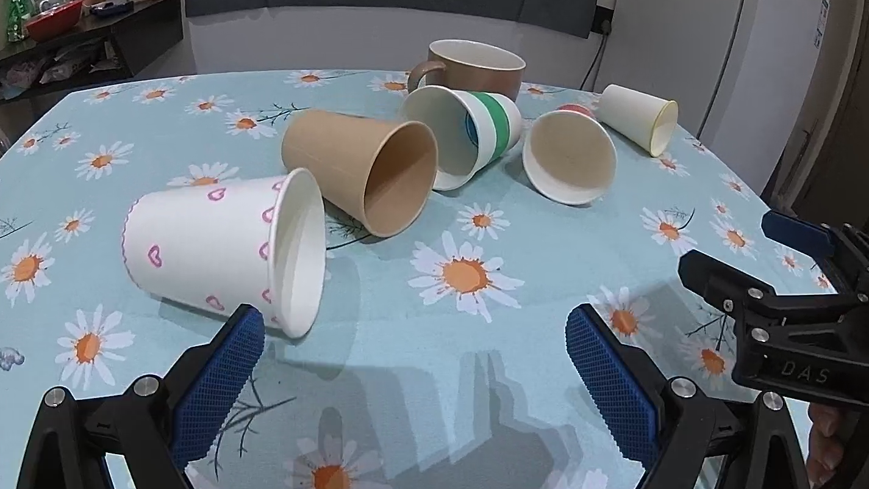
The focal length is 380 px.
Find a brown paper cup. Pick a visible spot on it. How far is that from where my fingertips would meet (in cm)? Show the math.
Where the fingertips would meet: at (412, 300), depth ≈ 13.1 cm
Brown paper cup: at (363, 177), depth ≈ 18.9 cm
Ahead = object depth - fingertip depth = 18.9 - 13.1 = 5.8 cm
Right of the fingertips ≈ -2.5 cm
Down from the fingertips ≈ -4.7 cm
Straight-line distance = √(ahead² + right² + down²) = √(5.8² + (-2.5)² + (-4.7)²) = 7.9 cm
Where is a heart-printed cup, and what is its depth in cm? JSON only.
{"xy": [225, 248], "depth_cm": 13.2}
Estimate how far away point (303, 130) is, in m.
0.228
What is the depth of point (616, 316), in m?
0.196
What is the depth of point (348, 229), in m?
0.232
